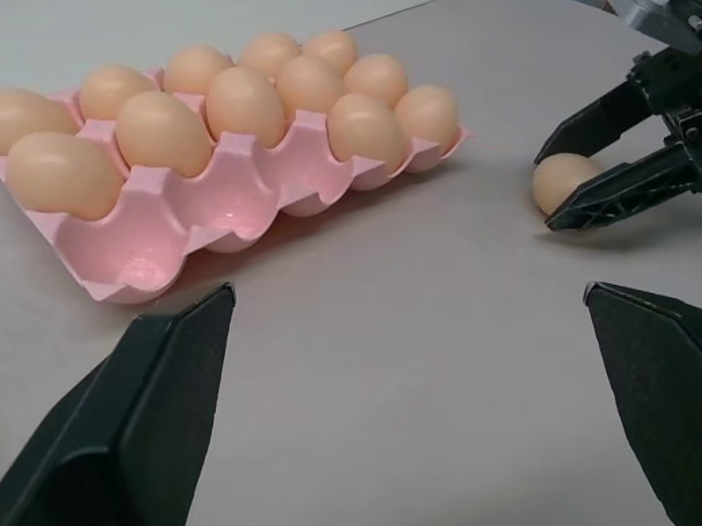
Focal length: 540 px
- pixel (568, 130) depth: 0.32 m
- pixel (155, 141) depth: 0.25 m
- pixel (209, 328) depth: 0.09 m
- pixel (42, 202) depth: 0.22 m
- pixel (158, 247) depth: 0.23 m
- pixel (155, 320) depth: 0.08 m
